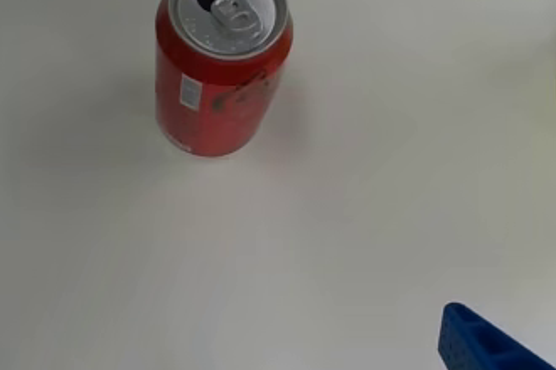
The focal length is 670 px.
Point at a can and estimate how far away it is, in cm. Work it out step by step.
Pixel: (223, 58)
Edge pixels: (155, 57), (287, 57)
Span in pixels = 287 - 155 = 132 px
True span: about 6.2 cm
Depth = focal length * true span / span in pixels = 670 * 6.2 / 132 = 31.5 cm
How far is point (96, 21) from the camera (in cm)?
43.1
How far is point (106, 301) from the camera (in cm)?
36.6
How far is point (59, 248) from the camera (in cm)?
37.4
